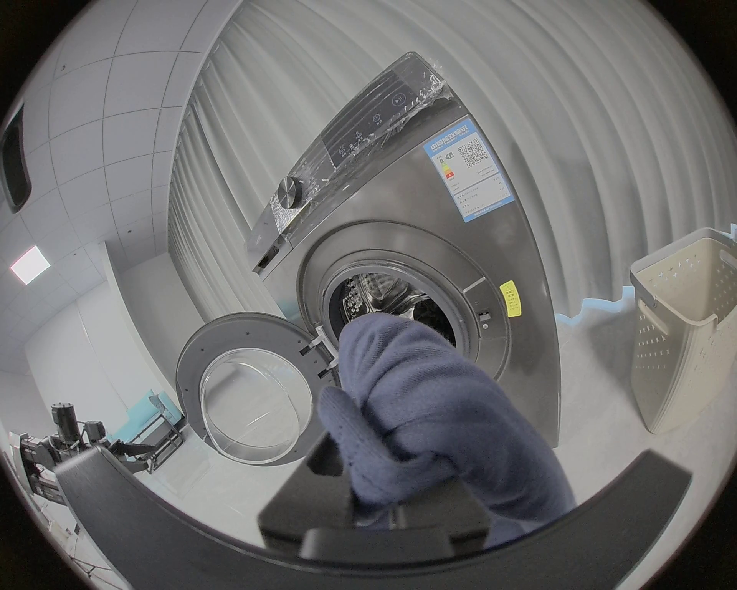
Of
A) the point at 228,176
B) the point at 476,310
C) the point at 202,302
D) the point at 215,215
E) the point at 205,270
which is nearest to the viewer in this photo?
the point at 476,310

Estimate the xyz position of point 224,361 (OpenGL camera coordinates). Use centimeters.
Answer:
(-34.3, -16.0, -39.8)

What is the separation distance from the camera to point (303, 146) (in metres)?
0.807

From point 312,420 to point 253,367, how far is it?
0.218m

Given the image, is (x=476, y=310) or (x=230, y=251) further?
(x=230, y=251)

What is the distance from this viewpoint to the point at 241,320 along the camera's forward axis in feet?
1.397

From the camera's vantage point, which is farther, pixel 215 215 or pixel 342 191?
pixel 215 215

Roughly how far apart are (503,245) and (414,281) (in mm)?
137

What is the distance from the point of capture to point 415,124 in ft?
0.637

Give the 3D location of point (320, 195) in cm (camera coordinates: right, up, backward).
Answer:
(-7.9, 16.2, -30.0)

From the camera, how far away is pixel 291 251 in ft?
1.327

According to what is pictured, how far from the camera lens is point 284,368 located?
449mm

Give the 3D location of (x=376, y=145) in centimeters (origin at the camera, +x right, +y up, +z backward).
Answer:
(1.1, 19.6, -22.5)

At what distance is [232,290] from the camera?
181.7cm

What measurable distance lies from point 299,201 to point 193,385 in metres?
0.513

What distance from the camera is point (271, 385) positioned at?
0.399 meters

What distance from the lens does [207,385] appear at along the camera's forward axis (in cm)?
37.8

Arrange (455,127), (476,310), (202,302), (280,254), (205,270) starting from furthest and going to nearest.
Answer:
(202,302) > (205,270) > (280,254) > (476,310) > (455,127)

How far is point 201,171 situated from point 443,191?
2.150 meters

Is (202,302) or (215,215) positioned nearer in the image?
(215,215)

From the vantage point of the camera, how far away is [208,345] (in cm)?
39.4

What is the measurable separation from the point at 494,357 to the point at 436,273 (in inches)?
6.89

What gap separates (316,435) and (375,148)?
64.7 cm
